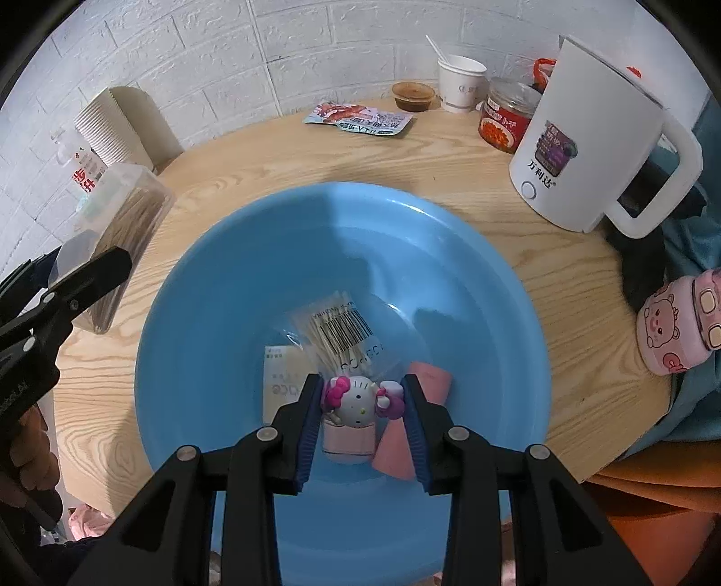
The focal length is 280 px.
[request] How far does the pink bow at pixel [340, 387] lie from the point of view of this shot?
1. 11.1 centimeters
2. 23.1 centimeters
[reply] 1. 11.1 centimeters
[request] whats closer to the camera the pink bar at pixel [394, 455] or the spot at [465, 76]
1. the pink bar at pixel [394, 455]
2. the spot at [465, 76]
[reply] 1. the pink bar at pixel [394, 455]
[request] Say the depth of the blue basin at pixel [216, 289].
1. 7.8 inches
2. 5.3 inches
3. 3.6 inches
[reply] 1. 7.8 inches
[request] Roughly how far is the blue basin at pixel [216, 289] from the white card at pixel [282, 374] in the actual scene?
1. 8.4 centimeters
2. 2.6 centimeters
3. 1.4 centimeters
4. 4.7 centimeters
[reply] 1. 8.4 centimeters
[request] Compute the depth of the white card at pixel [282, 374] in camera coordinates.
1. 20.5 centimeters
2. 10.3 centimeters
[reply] 1. 20.5 centimeters
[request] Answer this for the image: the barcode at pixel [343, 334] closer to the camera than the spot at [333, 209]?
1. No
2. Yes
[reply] 1. No
